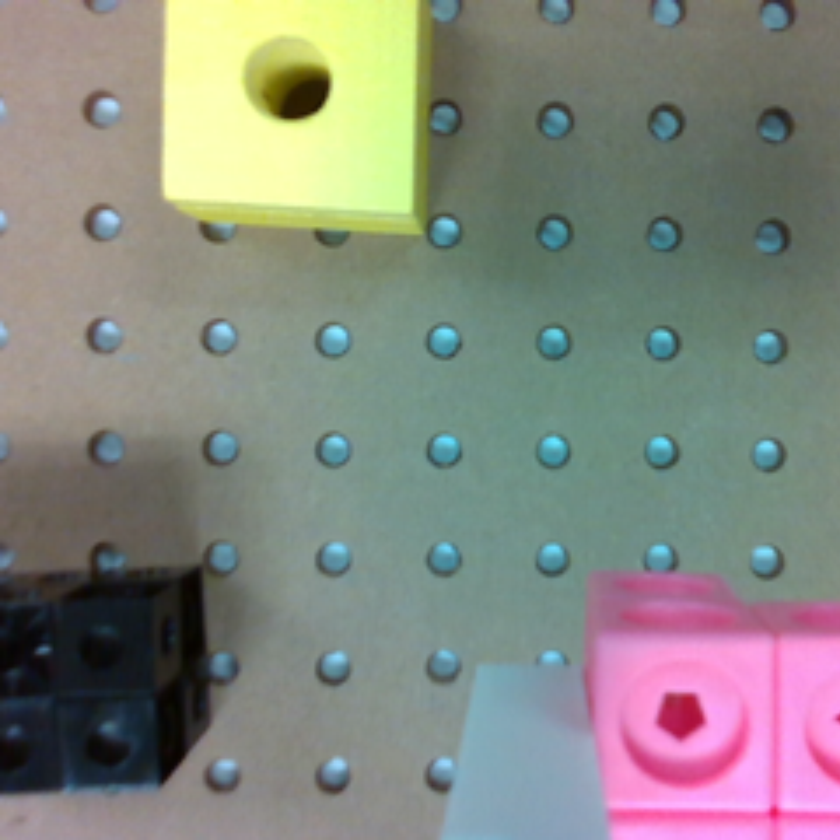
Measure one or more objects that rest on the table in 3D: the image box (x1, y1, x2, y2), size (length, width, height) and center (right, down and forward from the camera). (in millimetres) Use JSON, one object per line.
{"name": "black plastic block", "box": [56, 574, 182, 696], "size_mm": [20, 20, 37], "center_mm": [-57, 42, 239]}

